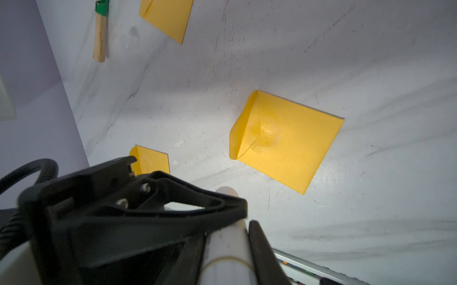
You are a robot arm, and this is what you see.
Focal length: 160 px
measured depth of the white cylindrical glue stick (meters) = 0.06
3D distance between the yellow envelope near <283, 135> and the white cylindrical glue stick near <227, 264> (meters) = 0.19
estimated width of the yellow envelope near <283, 135> (meters) = 0.13
the yellow envelope near <283, 135> distance to camera (meters) = 0.22
